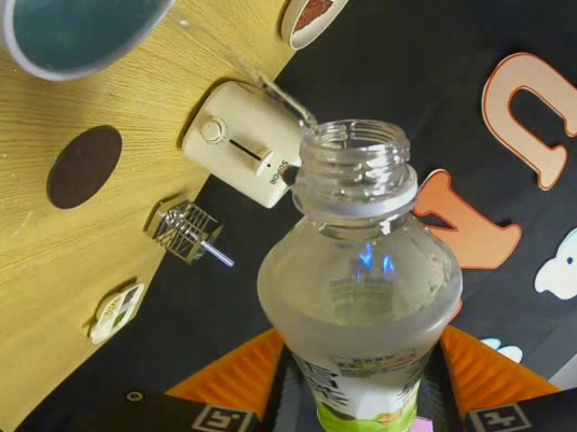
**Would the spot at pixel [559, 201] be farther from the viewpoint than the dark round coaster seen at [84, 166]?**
yes

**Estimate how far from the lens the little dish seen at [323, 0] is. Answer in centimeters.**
~46.1 cm

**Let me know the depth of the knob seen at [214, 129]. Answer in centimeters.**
~42.5 cm

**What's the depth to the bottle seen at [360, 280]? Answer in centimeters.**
~9.0 cm

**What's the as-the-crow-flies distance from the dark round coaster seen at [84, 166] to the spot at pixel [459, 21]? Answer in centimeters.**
~82.8 cm

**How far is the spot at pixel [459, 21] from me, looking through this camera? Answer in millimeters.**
~637 mm

